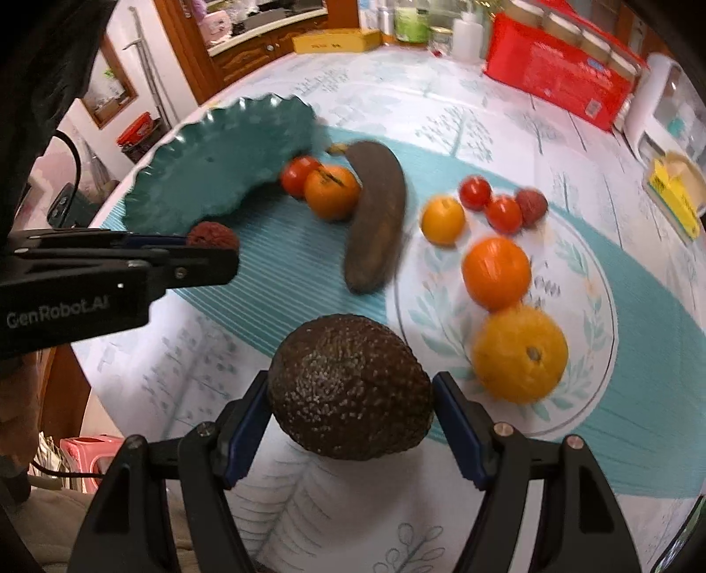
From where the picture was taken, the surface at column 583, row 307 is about 153 mm away.
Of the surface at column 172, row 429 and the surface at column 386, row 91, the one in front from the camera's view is the surface at column 172, row 429.
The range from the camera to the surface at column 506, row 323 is 113 mm.
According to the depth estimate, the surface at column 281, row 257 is 187 mm from the camera.
